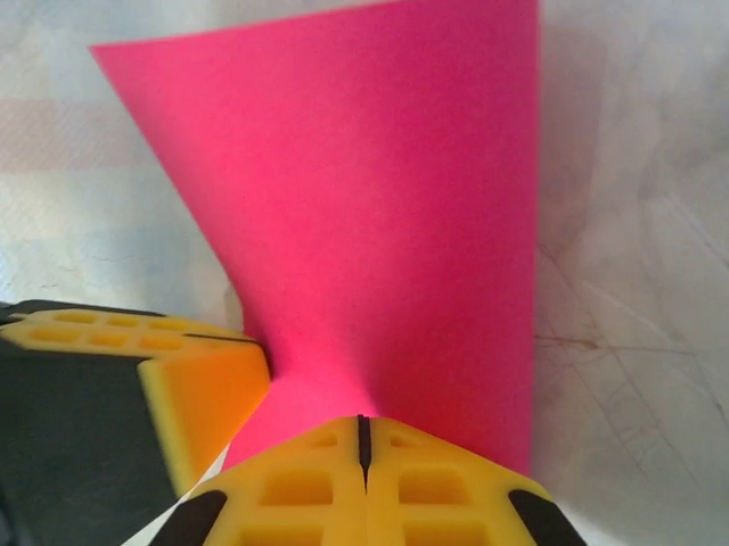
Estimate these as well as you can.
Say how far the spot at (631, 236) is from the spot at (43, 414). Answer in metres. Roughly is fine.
0.12
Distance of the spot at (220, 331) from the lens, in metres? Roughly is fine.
0.14
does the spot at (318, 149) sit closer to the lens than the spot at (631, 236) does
No.
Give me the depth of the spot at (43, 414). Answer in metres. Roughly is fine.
0.09
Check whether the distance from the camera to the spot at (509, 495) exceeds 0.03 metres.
Yes.
